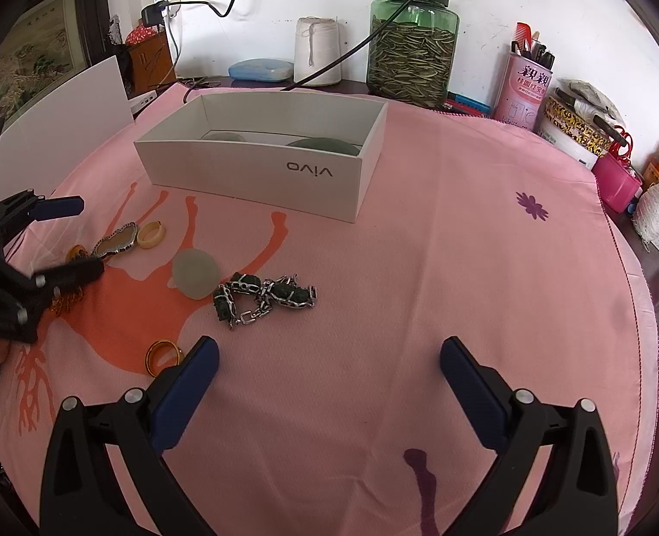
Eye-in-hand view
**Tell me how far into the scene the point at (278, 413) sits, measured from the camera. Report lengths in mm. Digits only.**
96

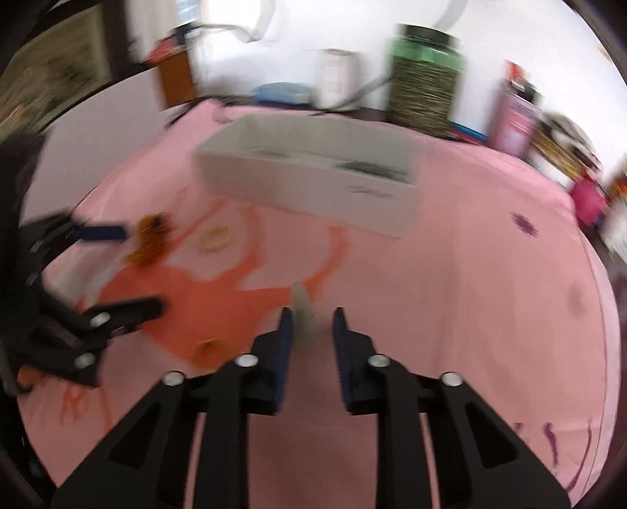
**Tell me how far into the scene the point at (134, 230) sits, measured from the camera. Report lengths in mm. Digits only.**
184

